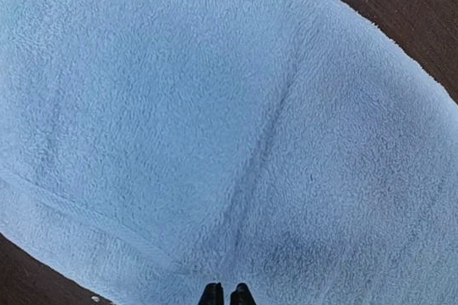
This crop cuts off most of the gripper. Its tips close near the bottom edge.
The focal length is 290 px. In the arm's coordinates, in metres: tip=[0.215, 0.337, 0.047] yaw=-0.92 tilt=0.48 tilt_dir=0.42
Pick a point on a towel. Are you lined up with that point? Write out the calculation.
Towel: pixel (178, 118)
Spot straight below the gripper: (220, 265)
Offset right in the picture ≈ -0.016 m
Offset up in the picture ≈ 0.066 m
Picture right, in the arm's axes = (cos(yaw), sin(yaw)) = (cos(-0.92), sin(-0.92)) = (0.606, -0.796)
Picture up, in the arm's axes = (-sin(yaw), cos(yaw)) = (0.796, 0.606)
Move = offset right × picture right + offset up × picture up = -0.016 × (0.606, -0.796) + 0.066 × (0.796, 0.606) = (0.043, 0.053) m
Goal = tip + move = (0.215, 0.337) + (0.043, 0.053) = (0.258, 0.390) m
Distance to move = √(0.043² + 0.053²) = 0.068 m
Lined up (within 0.02 m)? 0.068 ≥ 0.02, so no
